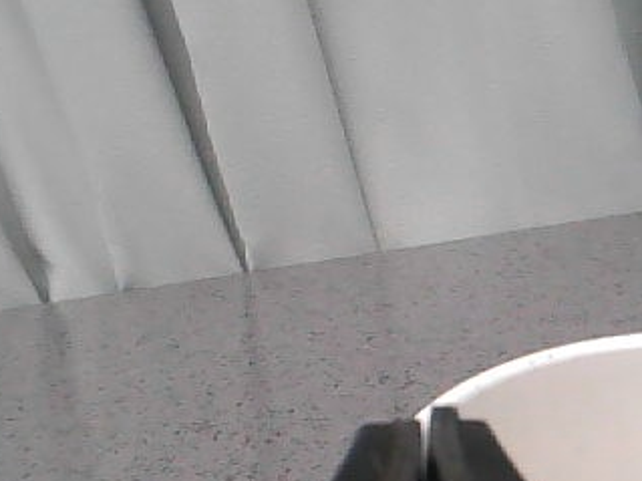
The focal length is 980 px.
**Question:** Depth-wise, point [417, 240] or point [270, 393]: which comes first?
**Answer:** point [270, 393]

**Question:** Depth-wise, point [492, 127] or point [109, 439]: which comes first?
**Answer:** point [109, 439]

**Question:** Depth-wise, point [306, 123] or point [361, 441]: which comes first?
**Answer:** point [361, 441]

